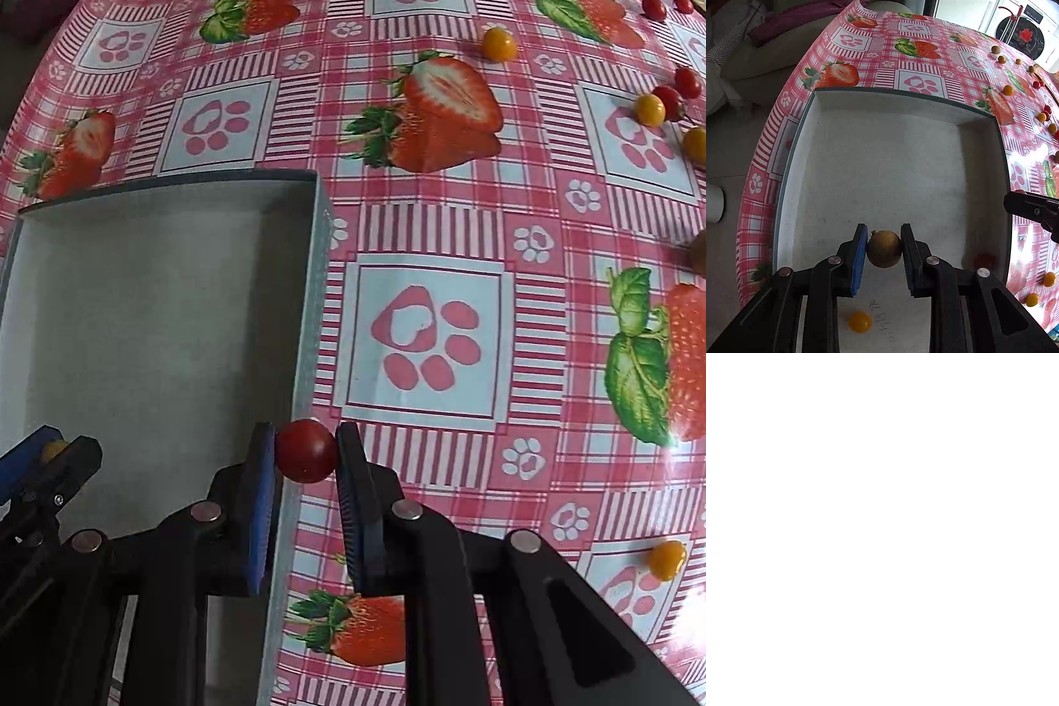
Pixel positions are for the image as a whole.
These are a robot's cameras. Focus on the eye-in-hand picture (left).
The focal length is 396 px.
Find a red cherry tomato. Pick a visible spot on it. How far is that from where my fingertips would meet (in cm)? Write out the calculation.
Where the fingertips would meet: pixel (305, 445), depth ≈ 12.9 cm
Red cherry tomato: pixel (307, 451), depth ≈ 11.1 cm
Ahead = object depth - fingertip depth = 11.1 - 12.9 = -1.8 cm
Right of the fingertips ≈ 0.0 cm
Down from the fingertips ≈ -0.3 cm
Straight-line distance = sqrt(ahead^2 + right^2 + down^2) = sqrt((-1.8)^2 + 0.0^2 + (-0.3)^2) = 1.8 cm
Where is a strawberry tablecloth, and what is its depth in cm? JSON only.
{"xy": [428, 323], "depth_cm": 16.2}
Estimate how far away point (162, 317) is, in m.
0.20
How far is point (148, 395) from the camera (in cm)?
19.4
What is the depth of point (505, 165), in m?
0.16
